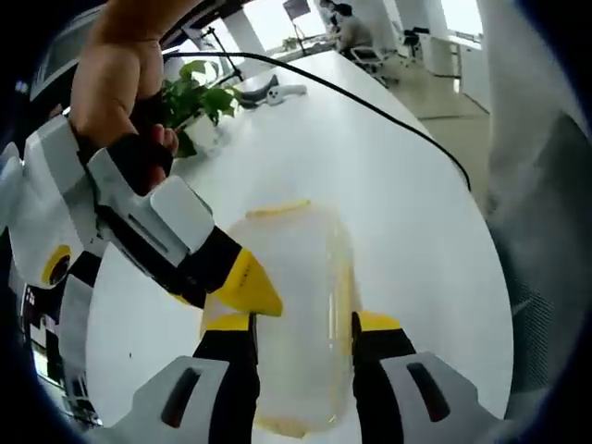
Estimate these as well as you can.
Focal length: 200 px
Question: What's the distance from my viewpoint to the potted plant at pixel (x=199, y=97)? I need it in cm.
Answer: 39.1 centimeters

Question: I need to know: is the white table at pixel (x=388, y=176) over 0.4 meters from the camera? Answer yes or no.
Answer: no

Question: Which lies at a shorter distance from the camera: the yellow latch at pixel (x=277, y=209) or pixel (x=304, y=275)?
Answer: pixel (x=304, y=275)

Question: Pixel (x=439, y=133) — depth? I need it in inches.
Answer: 52.5 inches

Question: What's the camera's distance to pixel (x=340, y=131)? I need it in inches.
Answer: 13.1 inches

